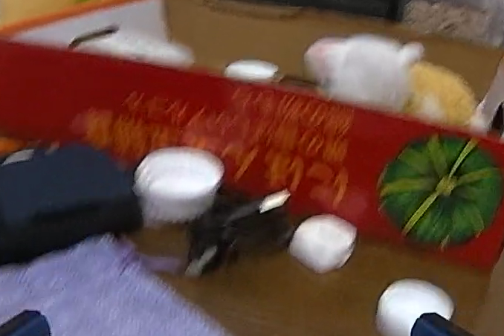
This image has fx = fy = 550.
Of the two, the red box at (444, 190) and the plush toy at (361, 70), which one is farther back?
the plush toy
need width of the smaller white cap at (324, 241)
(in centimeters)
~2.8 cm
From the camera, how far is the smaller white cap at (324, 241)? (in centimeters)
~25.7 cm
